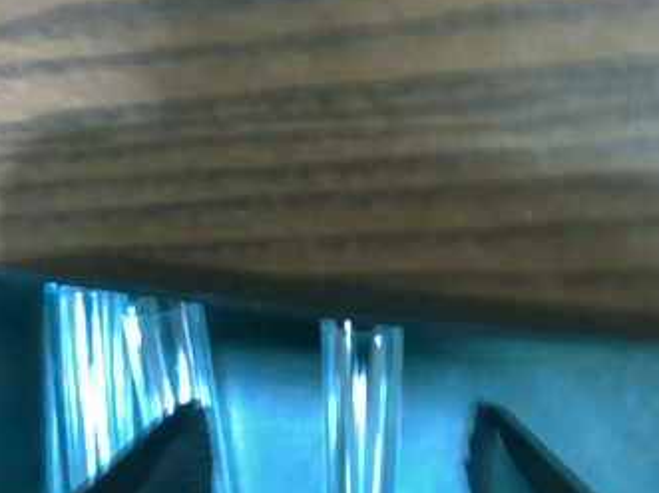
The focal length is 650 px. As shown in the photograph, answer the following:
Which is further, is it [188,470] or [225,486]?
[225,486]

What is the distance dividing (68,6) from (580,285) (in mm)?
125

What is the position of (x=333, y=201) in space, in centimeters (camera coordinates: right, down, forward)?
(0.1, -1.0, 14.0)

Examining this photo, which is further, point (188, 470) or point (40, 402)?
point (40, 402)

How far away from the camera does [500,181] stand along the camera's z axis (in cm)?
13.6

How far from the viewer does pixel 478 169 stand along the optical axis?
0.14 metres

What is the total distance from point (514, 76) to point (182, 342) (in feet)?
0.30

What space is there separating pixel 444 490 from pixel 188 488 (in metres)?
0.07

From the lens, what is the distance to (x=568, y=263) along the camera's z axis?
0.451ft

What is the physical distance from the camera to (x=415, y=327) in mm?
141

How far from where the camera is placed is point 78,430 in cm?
15.1

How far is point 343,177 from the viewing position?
0.14 meters

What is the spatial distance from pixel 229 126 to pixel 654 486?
0.12 meters

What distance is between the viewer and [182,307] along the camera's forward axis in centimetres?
14.4

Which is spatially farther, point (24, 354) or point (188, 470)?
point (24, 354)

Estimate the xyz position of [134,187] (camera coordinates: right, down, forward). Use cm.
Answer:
(-4.3, -1.3, 14.5)

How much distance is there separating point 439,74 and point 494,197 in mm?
28

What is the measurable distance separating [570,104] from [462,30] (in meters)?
0.03

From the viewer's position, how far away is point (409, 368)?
0.466 ft

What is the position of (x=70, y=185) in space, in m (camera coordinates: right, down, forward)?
(-0.058, -0.014, 0.146)

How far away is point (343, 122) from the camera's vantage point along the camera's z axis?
0.14m
